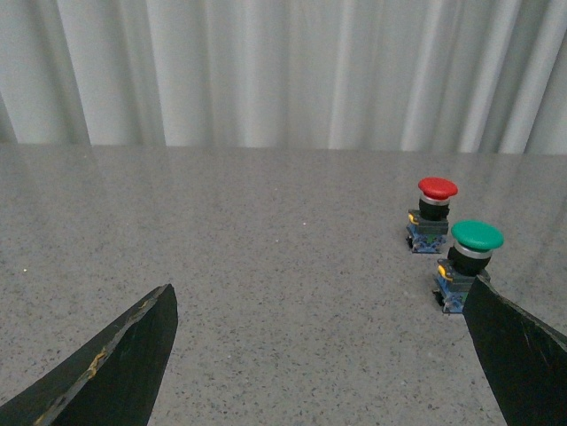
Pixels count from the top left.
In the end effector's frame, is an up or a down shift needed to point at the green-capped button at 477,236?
down
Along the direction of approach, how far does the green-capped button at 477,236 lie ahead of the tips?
~15.2 centimeters
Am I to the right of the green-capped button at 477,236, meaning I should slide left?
no
